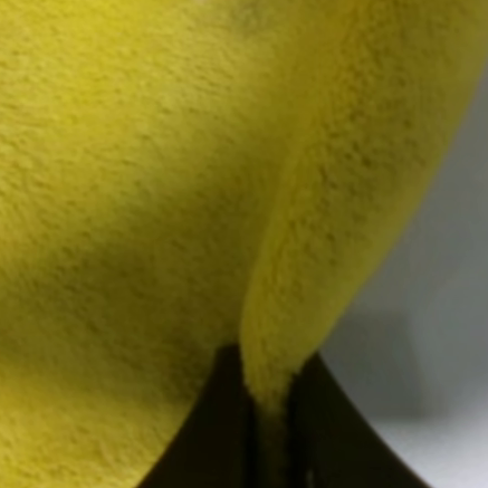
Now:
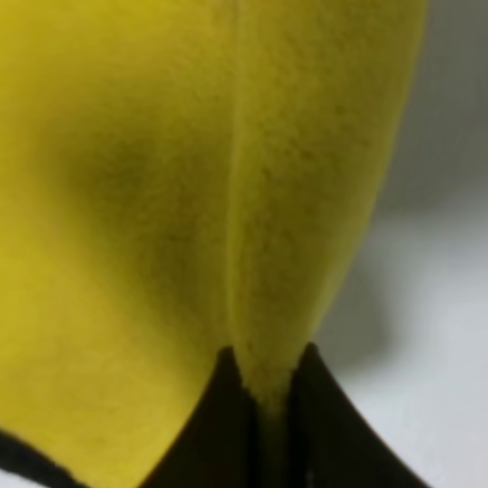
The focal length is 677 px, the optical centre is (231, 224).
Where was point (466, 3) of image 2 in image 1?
out of view
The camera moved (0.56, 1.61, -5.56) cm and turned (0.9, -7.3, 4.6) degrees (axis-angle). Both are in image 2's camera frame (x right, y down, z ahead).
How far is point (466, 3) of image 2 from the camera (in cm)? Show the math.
Same point in image 1: out of view, so can't triangulate
Estimated depth ≈ 15.5 cm
